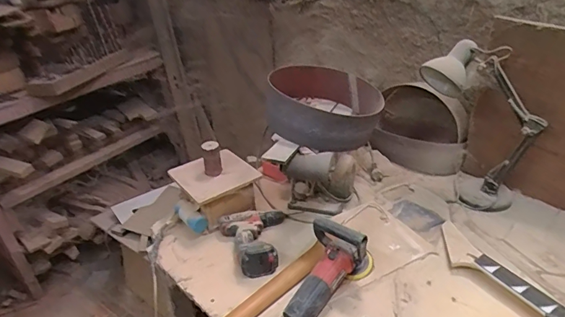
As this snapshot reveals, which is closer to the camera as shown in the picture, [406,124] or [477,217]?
[477,217]

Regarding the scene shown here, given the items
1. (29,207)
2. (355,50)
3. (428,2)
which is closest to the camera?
(428,2)

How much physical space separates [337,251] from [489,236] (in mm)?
441

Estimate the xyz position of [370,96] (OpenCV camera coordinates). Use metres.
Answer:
(0.237, -0.167, 1.126)

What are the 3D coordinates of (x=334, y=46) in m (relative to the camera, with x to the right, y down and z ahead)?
(0.185, -0.402, 1.499)

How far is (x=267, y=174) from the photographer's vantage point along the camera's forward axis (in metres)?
1.376

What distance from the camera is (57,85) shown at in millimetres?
1627

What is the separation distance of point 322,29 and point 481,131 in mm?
638

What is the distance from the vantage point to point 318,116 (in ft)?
2.987

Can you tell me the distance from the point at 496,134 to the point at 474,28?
12.09 inches

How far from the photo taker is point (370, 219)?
116.3 centimetres

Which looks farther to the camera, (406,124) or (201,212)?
(406,124)

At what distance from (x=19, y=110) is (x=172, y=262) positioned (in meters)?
1.038

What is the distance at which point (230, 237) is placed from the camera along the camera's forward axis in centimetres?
111.1

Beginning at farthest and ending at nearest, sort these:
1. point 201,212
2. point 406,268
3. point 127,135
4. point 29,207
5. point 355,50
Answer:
point 127,135 → point 29,207 → point 355,50 → point 201,212 → point 406,268

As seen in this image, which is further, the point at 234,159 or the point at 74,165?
the point at 74,165

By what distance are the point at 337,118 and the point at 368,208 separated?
0.385m

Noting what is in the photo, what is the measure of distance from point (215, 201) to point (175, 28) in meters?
1.102

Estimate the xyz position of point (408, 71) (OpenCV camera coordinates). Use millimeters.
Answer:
(426, -294, 1416)

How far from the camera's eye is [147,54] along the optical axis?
189.7cm

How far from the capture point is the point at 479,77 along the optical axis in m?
1.060

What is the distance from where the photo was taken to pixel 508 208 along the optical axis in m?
1.166

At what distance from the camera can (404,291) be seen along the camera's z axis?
94.5cm
